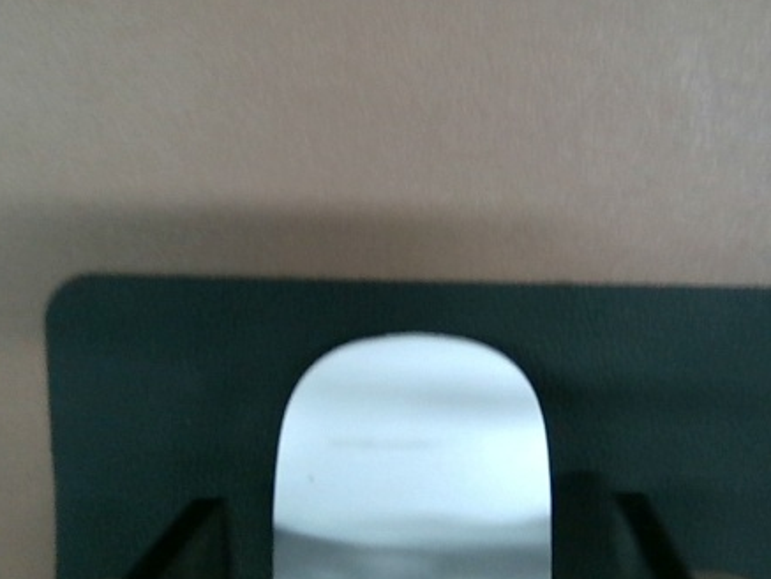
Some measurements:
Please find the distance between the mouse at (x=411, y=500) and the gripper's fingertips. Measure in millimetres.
22 mm away.

